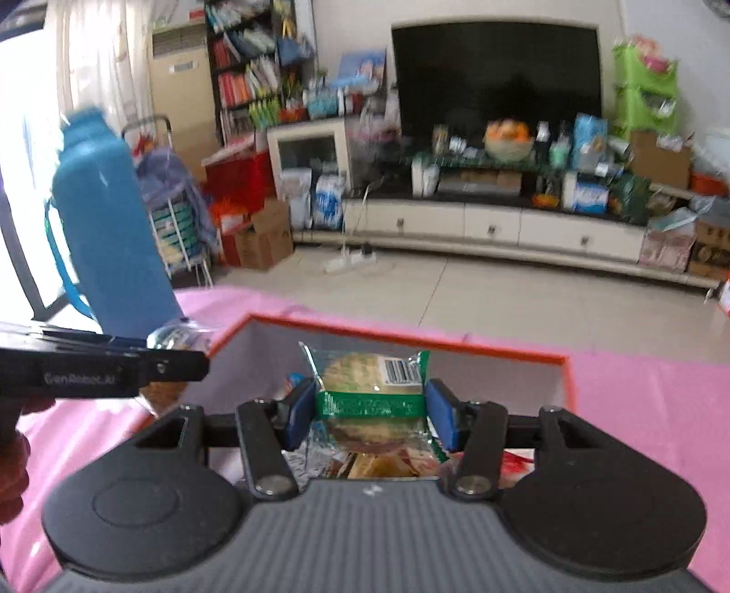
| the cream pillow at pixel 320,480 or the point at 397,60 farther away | not in this picture |
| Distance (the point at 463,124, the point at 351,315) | 1.02 metres |
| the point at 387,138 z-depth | 1.47 metres |
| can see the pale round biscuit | yes |
